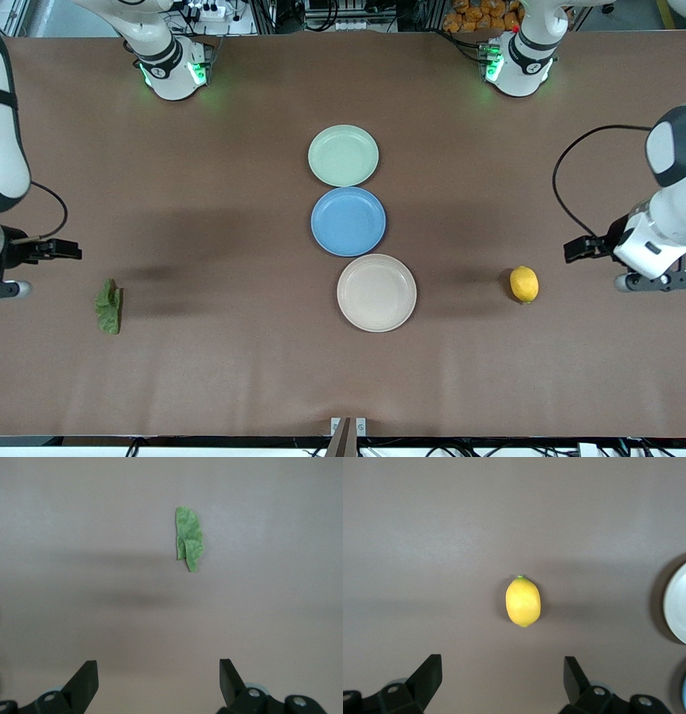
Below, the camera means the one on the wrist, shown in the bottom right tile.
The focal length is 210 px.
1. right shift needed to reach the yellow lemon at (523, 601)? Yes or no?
Yes.
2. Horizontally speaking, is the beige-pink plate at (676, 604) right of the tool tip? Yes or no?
Yes.
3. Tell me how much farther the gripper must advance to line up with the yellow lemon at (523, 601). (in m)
About 0.192 m, forward only.
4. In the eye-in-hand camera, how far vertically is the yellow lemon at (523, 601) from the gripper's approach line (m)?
You need 0.022 m up.
